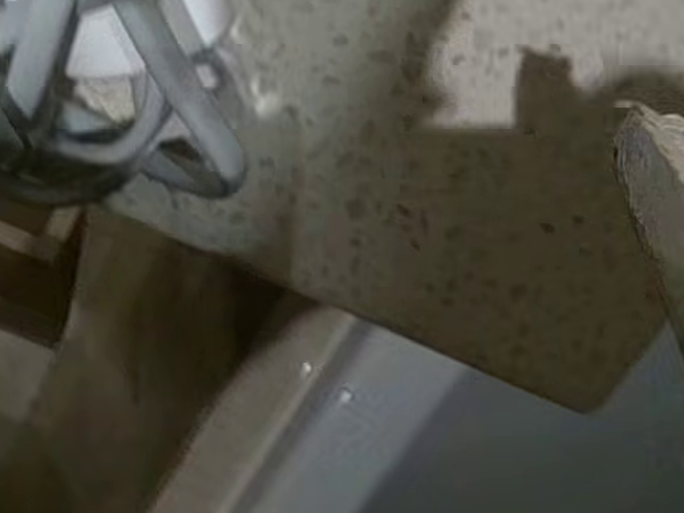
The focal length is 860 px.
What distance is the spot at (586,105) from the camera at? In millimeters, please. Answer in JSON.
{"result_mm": 194}
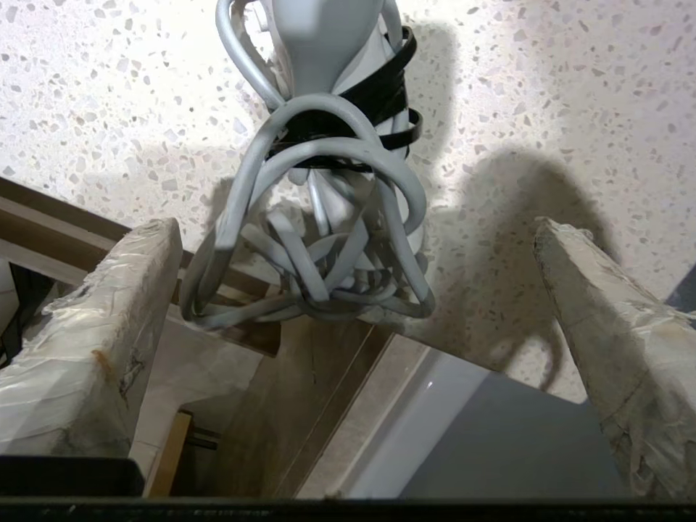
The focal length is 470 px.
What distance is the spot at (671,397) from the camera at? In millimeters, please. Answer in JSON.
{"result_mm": 73}
